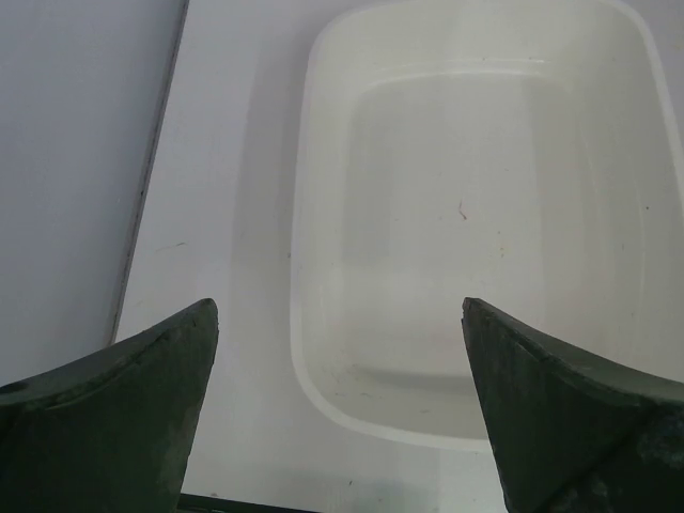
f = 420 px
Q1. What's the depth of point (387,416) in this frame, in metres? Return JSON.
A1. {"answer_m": 0.291}

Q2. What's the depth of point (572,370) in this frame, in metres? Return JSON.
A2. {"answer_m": 0.083}

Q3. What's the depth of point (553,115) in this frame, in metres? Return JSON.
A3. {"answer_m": 0.388}

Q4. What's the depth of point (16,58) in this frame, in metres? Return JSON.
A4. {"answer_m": 0.317}

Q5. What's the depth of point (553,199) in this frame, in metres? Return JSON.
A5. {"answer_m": 0.369}

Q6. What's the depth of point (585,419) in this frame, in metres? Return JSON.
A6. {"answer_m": 0.074}

